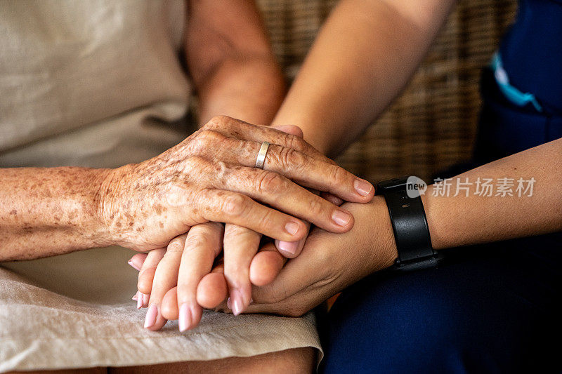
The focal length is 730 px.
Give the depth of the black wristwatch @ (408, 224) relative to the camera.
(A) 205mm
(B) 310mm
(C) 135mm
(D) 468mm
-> D
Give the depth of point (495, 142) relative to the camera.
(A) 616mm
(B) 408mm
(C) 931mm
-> A
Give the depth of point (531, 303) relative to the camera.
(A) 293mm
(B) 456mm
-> B
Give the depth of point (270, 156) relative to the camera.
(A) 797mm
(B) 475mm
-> B
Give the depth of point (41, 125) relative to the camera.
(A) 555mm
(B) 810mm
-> A
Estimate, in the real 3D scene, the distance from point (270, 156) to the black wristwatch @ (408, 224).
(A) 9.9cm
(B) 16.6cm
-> A
